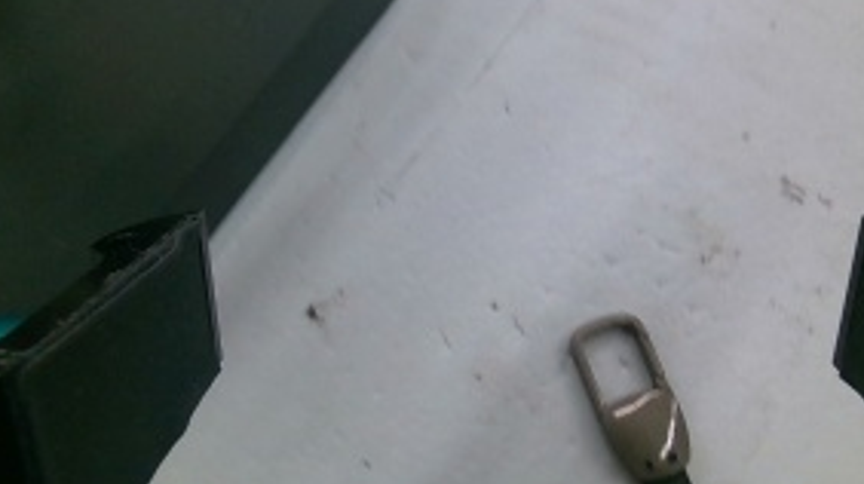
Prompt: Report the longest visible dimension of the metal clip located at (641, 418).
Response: 4.3 centimetres, roughly.

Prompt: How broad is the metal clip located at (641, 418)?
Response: Close to 2.0 centimetres.

